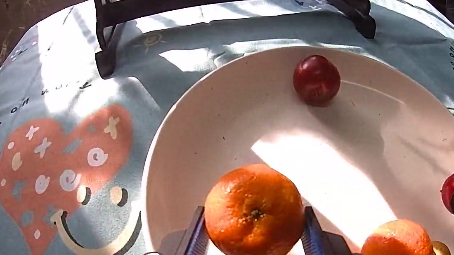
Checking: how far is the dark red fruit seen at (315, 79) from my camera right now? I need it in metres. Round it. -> 0.19
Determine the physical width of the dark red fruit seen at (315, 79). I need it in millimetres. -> 40
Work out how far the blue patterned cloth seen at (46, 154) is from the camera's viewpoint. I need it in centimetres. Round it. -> 17
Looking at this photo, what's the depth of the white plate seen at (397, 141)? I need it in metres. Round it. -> 0.20
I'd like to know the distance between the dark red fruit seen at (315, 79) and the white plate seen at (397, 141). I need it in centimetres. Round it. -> 9
